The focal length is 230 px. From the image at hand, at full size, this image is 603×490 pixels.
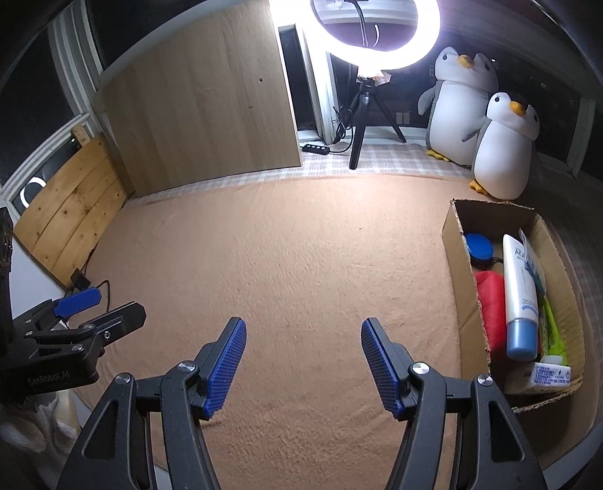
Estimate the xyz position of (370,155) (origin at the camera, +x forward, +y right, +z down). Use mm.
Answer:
(474, 154, -241)

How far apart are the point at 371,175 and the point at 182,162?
475 millimetres

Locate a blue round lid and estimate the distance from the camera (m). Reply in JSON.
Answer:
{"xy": [479, 245], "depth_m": 0.251}

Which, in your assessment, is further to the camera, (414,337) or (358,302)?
(358,302)

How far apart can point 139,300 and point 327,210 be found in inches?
14.63

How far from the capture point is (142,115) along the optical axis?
42.5 centimetres

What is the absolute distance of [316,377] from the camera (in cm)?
22.6

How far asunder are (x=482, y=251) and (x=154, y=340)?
48.7cm

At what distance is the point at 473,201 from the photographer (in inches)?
9.63

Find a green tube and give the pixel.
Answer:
[554,336]

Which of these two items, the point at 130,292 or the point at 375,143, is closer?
the point at 130,292

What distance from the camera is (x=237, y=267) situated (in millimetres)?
341

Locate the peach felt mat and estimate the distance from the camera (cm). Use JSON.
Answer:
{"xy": [294, 249], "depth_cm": 33.9}

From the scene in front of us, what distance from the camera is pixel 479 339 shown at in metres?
0.159

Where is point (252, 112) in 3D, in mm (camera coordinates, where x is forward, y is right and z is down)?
(415, -107, -315)

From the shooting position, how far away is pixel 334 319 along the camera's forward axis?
0.263m

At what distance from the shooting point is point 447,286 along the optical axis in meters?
0.254

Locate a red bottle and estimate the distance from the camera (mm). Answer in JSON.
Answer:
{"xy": [490, 305], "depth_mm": 179}

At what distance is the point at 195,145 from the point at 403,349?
0.598 meters

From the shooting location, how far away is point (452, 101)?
0.312m

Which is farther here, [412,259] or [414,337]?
[412,259]
